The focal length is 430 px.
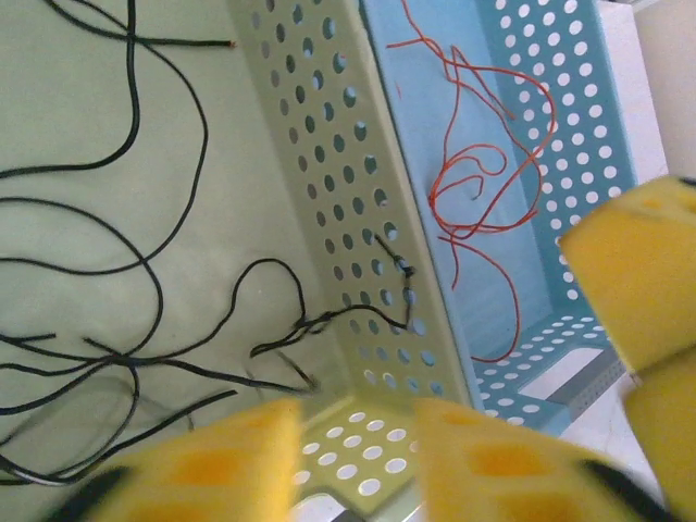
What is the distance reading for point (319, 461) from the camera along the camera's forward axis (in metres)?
0.195

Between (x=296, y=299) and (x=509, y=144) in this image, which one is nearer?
(x=296, y=299)

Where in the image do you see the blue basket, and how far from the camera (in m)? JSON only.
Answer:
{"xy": [566, 121], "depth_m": 0.315}

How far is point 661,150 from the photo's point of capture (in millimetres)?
534

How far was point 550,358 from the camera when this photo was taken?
286mm

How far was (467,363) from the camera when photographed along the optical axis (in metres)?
0.183

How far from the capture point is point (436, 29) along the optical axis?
0.306m

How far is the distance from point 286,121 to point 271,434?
0.177m

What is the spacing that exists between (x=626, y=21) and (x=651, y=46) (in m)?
0.061

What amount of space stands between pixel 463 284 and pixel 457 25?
0.640ft

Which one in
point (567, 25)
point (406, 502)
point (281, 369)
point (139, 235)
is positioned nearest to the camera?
point (406, 502)

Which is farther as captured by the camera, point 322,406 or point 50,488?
point 322,406

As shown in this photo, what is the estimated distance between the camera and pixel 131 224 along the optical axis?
0.616 ft

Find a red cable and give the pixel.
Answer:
[479, 226]

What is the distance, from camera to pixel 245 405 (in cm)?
20.9

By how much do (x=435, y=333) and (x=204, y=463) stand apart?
128 millimetres

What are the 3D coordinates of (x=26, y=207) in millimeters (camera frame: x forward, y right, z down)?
(167, -127, -21)

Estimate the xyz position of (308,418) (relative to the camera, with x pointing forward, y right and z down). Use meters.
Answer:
(0.226, -0.021, 0.084)

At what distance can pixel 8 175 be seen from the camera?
0.164 meters
